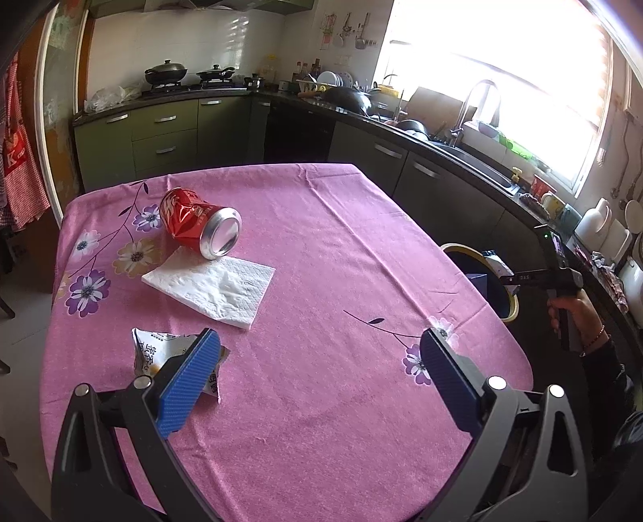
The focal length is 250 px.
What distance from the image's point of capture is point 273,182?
436 mm

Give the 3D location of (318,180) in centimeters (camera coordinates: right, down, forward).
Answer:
(-0.2, -16.4, 47.4)

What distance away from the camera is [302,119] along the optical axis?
114.7 centimetres

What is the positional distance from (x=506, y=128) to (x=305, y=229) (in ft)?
4.179

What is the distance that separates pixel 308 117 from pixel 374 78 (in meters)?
0.648

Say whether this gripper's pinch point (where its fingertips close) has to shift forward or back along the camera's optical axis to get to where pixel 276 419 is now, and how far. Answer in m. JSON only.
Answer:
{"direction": "forward", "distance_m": 0.035}

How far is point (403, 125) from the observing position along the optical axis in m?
0.975

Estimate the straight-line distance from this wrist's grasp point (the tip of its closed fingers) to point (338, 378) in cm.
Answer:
10.2

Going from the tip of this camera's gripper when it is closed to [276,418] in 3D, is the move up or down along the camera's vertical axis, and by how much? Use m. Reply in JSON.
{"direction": "down", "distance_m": 0.089}

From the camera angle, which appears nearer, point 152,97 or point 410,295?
point 410,295

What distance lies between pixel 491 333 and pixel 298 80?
175.6 centimetres

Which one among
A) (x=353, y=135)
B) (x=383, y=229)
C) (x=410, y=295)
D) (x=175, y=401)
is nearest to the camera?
(x=175, y=401)

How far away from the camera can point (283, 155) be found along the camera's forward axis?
136.4cm

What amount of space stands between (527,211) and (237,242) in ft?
2.593

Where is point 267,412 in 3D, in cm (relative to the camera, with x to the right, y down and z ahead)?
(-4.2, 12.0, 16.9)

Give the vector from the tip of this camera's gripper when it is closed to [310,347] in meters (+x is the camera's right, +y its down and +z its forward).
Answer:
(-0.008, 0.045, 0.092)

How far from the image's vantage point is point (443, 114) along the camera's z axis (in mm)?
994

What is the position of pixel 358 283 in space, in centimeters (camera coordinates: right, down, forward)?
(4.8, 2.5, 29.8)

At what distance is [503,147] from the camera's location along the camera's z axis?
2.899 feet

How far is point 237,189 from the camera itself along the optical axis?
0.402 m

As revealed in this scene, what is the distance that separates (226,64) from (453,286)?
89.72 inches

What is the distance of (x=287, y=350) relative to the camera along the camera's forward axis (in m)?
0.216

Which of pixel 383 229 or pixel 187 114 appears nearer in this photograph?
pixel 383 229

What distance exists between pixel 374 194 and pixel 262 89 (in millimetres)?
1617

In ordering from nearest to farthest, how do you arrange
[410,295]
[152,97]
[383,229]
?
[410,295], [383,229], [152,97]

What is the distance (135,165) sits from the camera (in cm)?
119.1

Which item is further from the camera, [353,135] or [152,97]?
[152,97]
